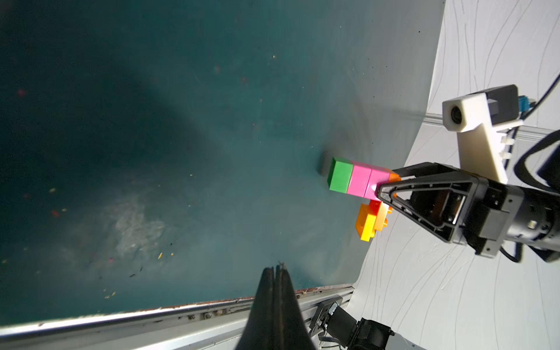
How far does the camera sit from the green brick at (341, 166)?
0.214 m
Please tell me the depth of the magenta square brick at (360, 171) as seen from the camera.
0.213 m
How wide should I open the fingers to get around the green brick at (341, 166)?
0.023 m
How long is the green brick at (341, 166) in actual size?
0.035 m
